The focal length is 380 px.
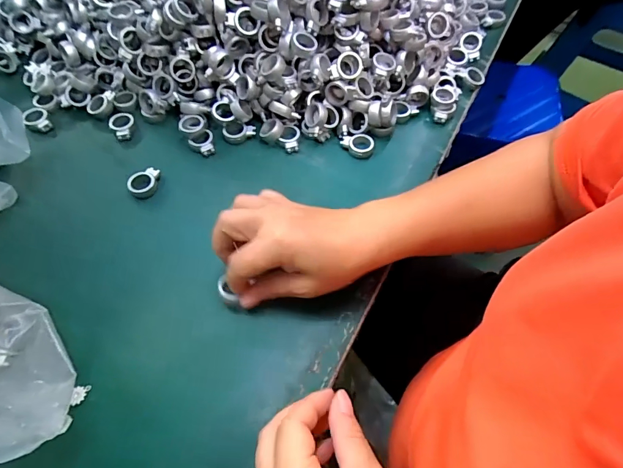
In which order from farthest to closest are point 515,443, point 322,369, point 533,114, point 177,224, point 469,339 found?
point 533,114 > point 177,224 > point 322,369 > point 469,339 > point 515,443

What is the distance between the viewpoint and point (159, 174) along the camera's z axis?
38.8cm

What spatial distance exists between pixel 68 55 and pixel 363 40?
1.092 feet

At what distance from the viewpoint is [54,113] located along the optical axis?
43.1 centimetres

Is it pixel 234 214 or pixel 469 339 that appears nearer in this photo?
pixel 469 339

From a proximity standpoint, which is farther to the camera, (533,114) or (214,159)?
(533,114)

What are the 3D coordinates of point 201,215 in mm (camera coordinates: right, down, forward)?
(-107, -18, 372)

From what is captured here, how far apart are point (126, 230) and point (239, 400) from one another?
18.4 centimetres

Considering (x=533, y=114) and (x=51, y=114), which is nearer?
(x=51, y=114)

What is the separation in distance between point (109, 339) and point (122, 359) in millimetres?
20

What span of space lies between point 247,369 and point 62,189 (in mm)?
252

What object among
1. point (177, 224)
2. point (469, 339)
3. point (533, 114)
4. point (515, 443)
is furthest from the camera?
point (533, 114)

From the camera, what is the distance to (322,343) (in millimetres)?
308

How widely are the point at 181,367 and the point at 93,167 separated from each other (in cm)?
22.7

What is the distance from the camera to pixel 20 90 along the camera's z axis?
458mm

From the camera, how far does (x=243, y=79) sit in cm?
40.7

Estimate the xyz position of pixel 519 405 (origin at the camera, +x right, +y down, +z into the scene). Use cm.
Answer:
(10.2, 8.4, 18.7)

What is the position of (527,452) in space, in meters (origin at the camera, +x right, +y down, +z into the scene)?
(0.096, 0.097, 0.172)

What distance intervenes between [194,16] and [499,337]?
38.9 cm

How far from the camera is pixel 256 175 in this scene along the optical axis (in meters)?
0.401

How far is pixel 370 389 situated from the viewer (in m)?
0.469

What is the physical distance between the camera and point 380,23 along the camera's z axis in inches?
15.61

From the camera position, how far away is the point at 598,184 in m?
0.241
